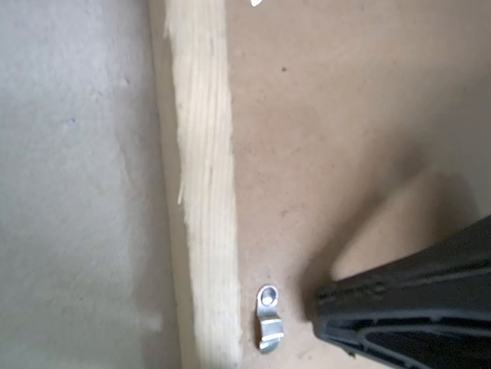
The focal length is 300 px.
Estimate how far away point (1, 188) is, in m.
0.075
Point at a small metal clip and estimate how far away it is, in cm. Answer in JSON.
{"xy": [268, 317], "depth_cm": 10.9}
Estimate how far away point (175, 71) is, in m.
0.068
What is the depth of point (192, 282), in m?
0.076
